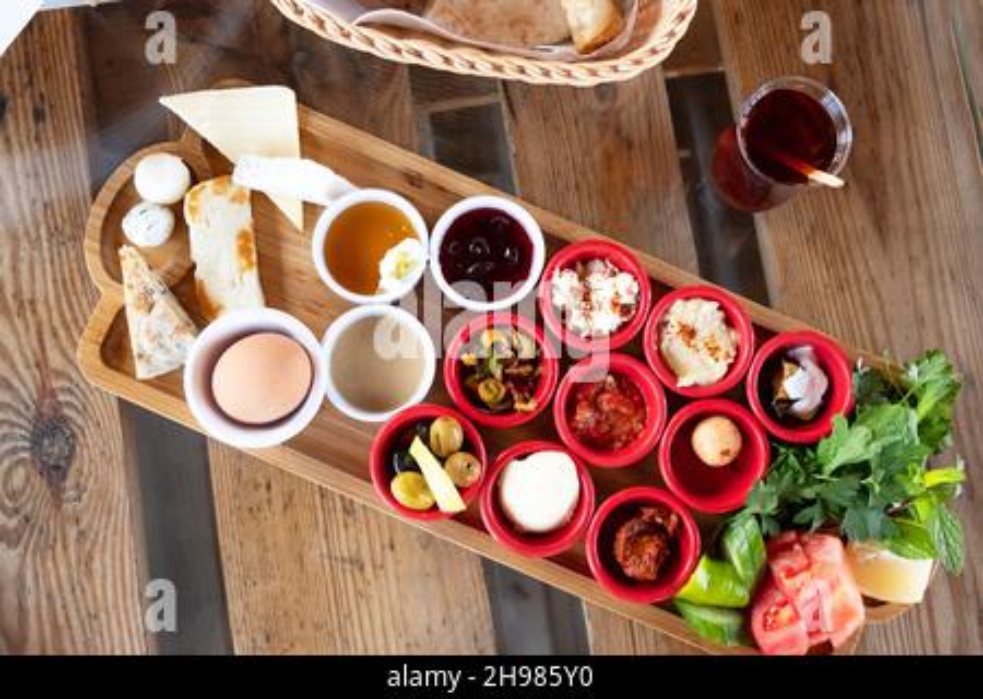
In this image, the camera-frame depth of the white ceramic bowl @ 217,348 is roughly 30.4 in.
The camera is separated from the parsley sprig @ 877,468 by 29.0 in.
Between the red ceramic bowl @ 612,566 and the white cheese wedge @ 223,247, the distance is 10.7 in.
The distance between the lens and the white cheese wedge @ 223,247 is 31.4 in.
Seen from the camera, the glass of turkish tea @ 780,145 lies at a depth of 32.0 in.
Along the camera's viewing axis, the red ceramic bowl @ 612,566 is 30.8 in out.
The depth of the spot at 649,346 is 30.9 in.
